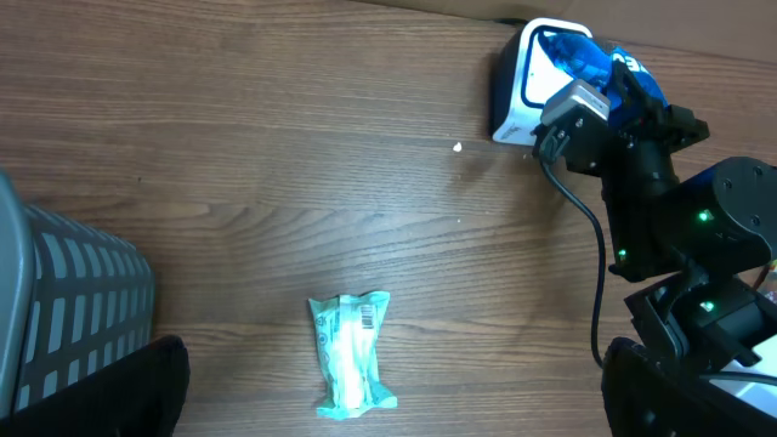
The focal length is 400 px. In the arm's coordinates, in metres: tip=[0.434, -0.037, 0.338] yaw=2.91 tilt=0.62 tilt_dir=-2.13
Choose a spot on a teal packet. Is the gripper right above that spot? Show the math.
Teal packet: pixel (349, 316)
Spot straight below the gripper: (317, 288)
Offset right in the image ≈ 0.031 m
Offset up in the image ≈ -0.026 m
Image right, in the arm's axes = (cos(yaw), sin(yaw)) = (cos(2.91), sin(2.91)) = (-0.973, 0.230)
Image up, in the arm's axes = (-sin(yaw), cos(yaw)) = (-0.230, -0.973)
Move = offset right × image right + offset up × image up = 0.031 × (-0.973, 0.230) + (-0.026) × (-0.230, -0.973) = (-0.024, 0.032) m
Target = tip + move = (0.434, -0.037) + (-0.024, 0.032) = (0.410, -0.005) m
Length of the move = √((-0.024)² + 0.032²) = 0.040 m
Lined up (within 0.02 m)? 0.040 ≥ 0.02, so no
